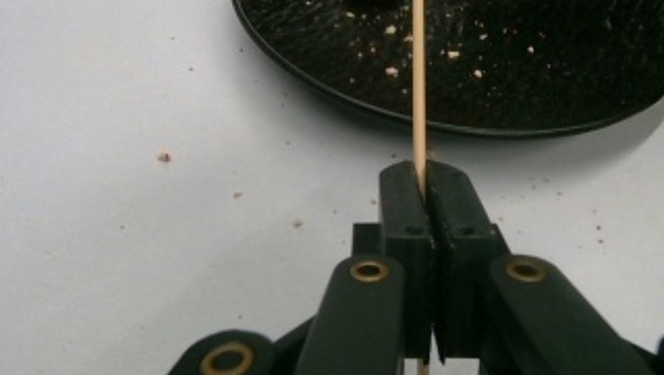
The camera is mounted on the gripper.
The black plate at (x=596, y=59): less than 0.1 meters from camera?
no
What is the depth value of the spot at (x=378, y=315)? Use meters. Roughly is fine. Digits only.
0.06
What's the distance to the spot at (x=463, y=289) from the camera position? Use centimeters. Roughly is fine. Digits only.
8
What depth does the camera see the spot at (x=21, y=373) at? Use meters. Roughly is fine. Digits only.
0.13
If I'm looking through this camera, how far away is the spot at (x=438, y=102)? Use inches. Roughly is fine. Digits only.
6
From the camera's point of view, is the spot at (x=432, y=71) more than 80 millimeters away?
yes
